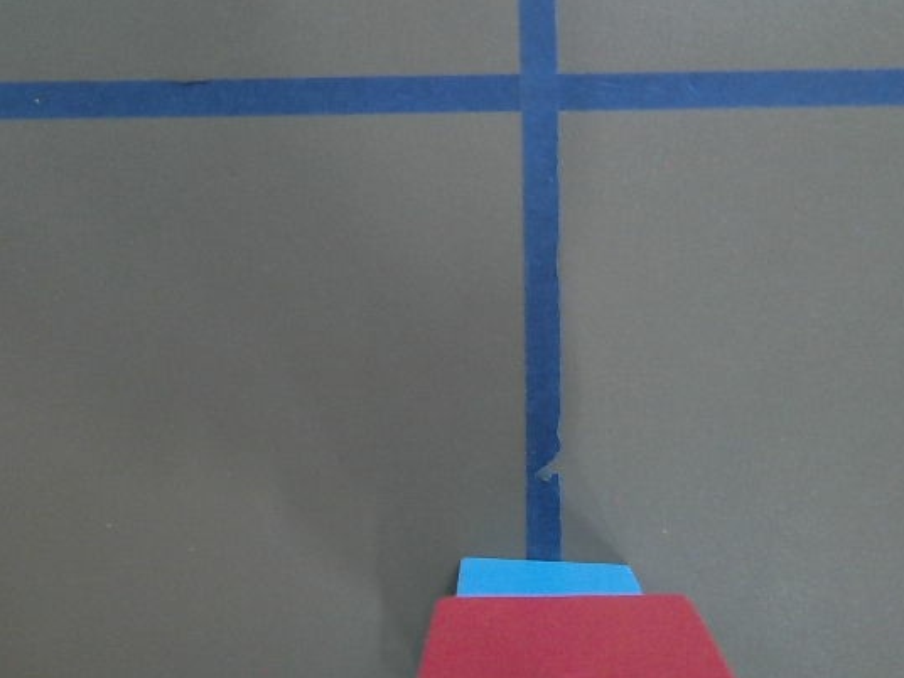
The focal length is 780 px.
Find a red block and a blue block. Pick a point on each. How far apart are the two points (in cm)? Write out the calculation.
Red block: pixel (582, 658), depth ≈ 13.7 cm
Blue block: pixel (545, 579), depth ≈ 21.2 cm
Difference across the image ≈ 1.1 cm
Depth difference = 21.2 - 13.7 = 7.5 cm
Distance = √(difference across the image² + depth difference²) = √(1.1² + 7.5²) = 7.6 cm
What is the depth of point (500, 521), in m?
0.220
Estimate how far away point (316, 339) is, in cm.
21.7
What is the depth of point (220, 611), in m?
0.221
